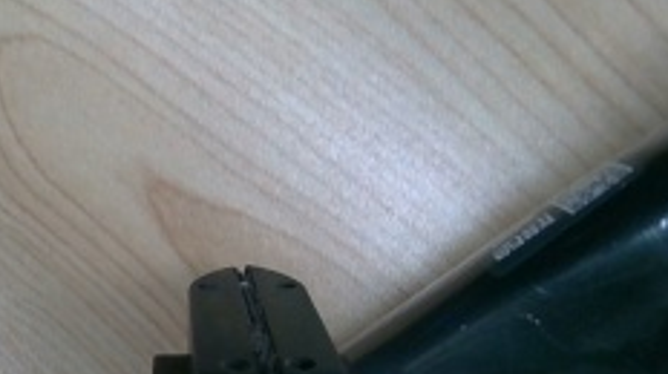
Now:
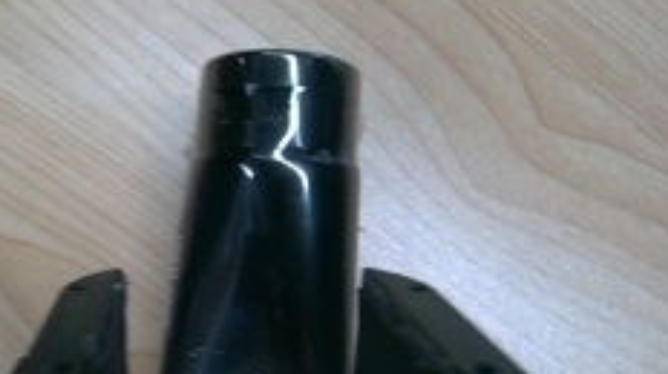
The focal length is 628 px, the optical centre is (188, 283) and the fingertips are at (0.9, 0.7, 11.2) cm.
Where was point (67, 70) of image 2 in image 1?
out of view
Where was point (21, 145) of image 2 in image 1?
[239, 69]
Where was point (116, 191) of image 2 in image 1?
[375, 146]
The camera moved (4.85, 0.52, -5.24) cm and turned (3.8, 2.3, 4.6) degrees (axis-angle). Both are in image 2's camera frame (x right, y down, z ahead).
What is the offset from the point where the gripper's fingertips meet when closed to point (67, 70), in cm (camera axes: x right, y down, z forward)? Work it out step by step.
In image 1: out of view, so can't triangulate
Depth by eye ~ 17.6 cm
Right of the camera = (x - centre x) * depth / focal length = (67 - 188) * 17.6 / 628 = -3.4 cm
Down from the camera = (y - centre y) * depth / focal length = (70 - 283) * 17.6 / 628 = -6.0 cm
Offset = (right, down, depth) - fingertips = (-3.4, -6.0, 17.6) - (0.9, 0.7, 11.2) = (-4.3, -6.7, 6.4) cm
Would closing now pinch that exact spot? no
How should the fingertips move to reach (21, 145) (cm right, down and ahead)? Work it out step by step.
In image 1: (239, 69)
Lens distortion: small
With the camera's turn undone = (239, 69) rotated by (-3.8, -2.3, -4.6) degrees = (198, 113)
Disparity in x = 198 - 21 = 177 px
Pixels from centre = 198 - 188 = 10 px
Depth = (focal length * move right - pixels from centre * move ahead) / disparity = (628 * 4.85 - 10 * (-5.24)) / 177 = (3045.8 - (-52.4)) / 177 = 3098.2 / 177 = 17.5 cm
Right of the camera = (x - centre x) * depth / focal length = (21 - 188) * 17.5 / 628 = -4.7 cm
Down from the camera = (y - centre y) * depth / focal length = (145 - 283) * 17.5 / 628 = -3.8 cm
Offset = (right, down, depth) - fingertips = (-4.7, -3.8, 17.5) - (0.9, 0.7, 11.2) = (-5.6, -4.5, 6.3) cm
Would closing now pinch that exact spot? no
